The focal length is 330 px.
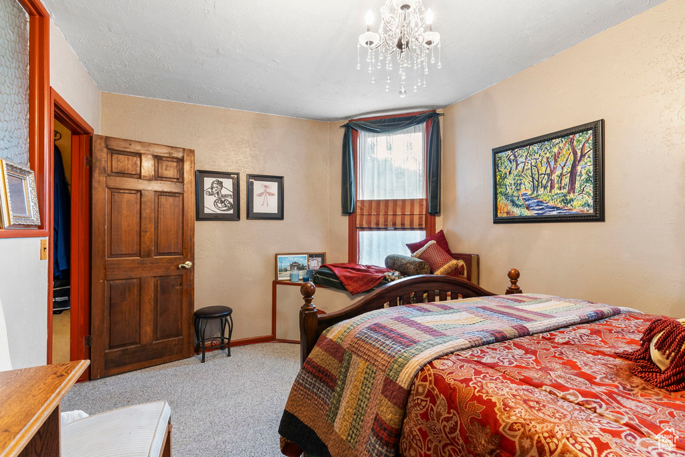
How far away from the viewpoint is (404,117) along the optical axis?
381 centimetres

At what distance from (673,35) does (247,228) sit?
12.3 ft

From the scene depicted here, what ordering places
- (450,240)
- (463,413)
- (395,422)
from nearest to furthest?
(463,413) → (395,422) → (450,240)

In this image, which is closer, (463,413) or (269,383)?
(463,413)

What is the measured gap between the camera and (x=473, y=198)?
3.38 metres

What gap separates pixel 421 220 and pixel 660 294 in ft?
6.86

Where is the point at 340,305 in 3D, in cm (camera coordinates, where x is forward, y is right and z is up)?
(343, -2, -79)

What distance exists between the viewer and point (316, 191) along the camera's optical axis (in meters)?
4.20

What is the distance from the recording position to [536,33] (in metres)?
2.30

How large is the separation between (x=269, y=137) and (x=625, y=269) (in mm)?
3491

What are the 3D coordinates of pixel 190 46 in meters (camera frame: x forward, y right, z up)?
(2.48, -1.13, 1.36)

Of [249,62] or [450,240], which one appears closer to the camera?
[249,62]

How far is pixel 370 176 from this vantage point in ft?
13.2

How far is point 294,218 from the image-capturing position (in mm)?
4074

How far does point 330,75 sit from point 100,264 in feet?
8.55

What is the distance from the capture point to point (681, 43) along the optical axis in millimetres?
1914

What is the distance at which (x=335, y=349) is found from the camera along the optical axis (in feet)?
4.62

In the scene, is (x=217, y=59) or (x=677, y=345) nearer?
(x=677, y=345)

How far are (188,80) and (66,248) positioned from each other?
6.21 ft

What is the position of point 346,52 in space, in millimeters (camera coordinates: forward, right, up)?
(2564, 33, 1353)

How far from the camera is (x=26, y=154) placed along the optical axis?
5.95ft

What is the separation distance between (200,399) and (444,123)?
3520 mm

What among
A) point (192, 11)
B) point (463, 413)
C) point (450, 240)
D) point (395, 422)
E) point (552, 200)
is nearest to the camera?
point (463, 413)
